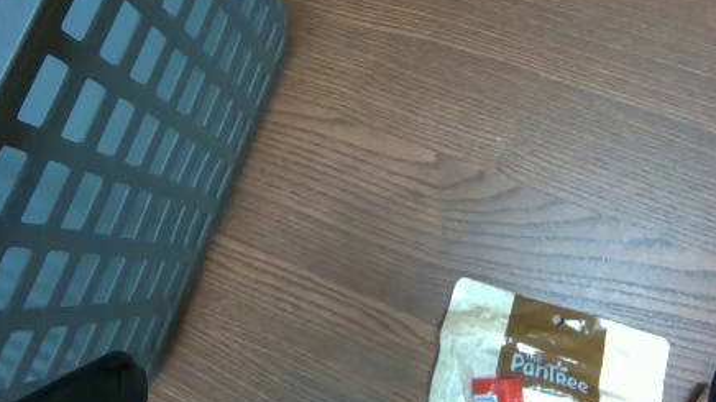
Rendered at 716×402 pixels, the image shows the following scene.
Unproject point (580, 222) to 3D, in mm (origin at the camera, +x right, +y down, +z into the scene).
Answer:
(167, 16, 384)

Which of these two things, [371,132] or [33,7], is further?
[371,132]

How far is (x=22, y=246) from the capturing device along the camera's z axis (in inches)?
8.75

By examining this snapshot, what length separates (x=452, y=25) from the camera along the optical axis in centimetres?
43.1

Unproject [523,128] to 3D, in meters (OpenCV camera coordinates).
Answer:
(0.129, -0.056, 0.405)

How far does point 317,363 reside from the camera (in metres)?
0.40

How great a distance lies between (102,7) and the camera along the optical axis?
0.691 ft

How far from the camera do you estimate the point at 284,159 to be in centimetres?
43.6

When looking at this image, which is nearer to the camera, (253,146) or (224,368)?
(224,368)

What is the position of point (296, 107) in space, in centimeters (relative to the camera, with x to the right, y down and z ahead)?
(-4.9, -7.6, 44.3)

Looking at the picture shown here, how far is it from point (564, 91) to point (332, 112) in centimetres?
18.5

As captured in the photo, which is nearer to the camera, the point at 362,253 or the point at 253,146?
the point at 362,253

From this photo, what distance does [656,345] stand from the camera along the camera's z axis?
1.174 ft

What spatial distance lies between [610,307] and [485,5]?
0.847 ft

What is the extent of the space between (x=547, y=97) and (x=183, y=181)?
0.894 ft

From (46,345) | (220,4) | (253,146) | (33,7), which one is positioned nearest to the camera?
(33,7)

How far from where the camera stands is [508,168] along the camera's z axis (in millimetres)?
402

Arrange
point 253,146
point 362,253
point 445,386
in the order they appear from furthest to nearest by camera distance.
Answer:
point 253,146
point 362,253
point 445,386

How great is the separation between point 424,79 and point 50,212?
0.28 metres

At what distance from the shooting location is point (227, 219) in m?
0.44

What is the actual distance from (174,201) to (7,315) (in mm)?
118

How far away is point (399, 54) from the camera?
1.424ft
